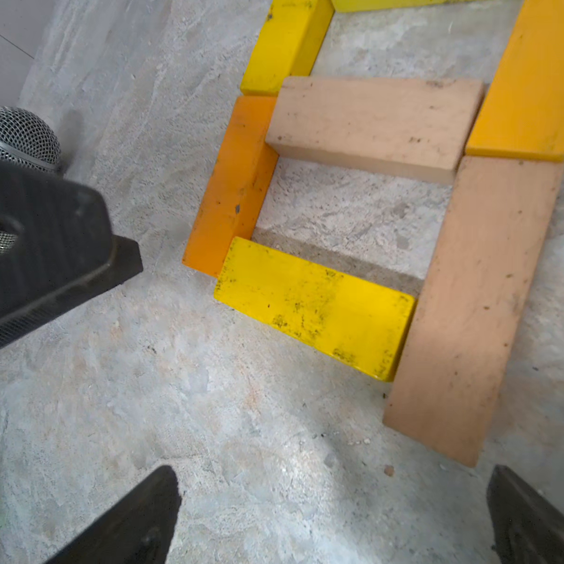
The approach-axis offset between the TCP and the yellow bar at (296, 24) is 136 mm.
The up/down offset of the orange block at (246, 159) from the tool axis, in the gripper's own frame, is 75 mm up.
For a straight-on approach to the yellow bar at (296, 24), shift the end effector 18 mm left and 132 mm up.
From the hand's current position, the orange block at (246, 159) is to the left.
Relative to where the jaws point in the wrist view, the yellow block at (346, 316) is 27 mm up.
